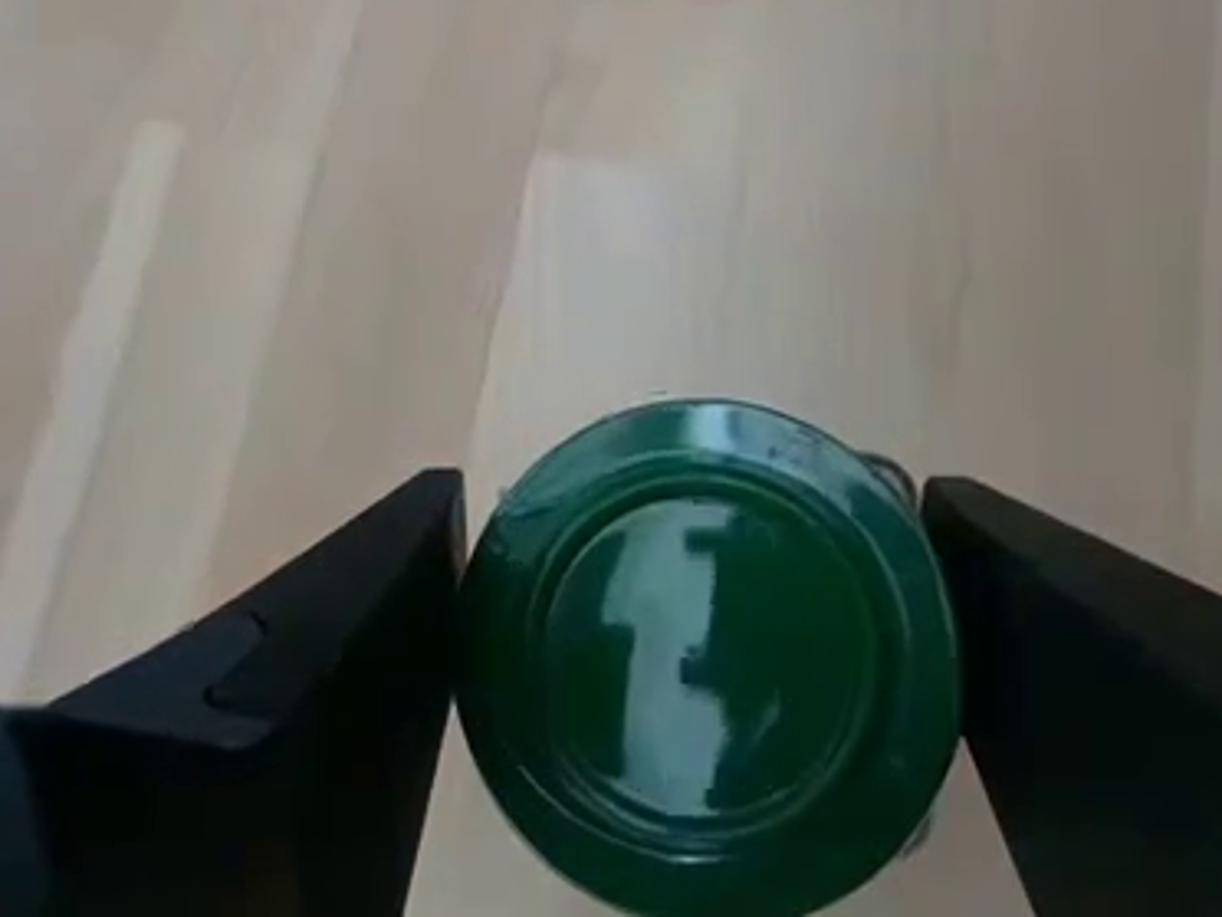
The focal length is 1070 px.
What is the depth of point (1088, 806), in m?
0.076
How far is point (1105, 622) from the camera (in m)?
0.073
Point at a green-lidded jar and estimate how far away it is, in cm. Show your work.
Location: (704, 603)
Endpoints: (461, 660), (954, 660)
Size in the image = 954 - 461 = 493 px
Physical size ≈ 4.2 cm
Depth = focal length * physical size / size in the image = 1070 * 4.2 / 493 = 9.1 cm
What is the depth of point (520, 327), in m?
0.225
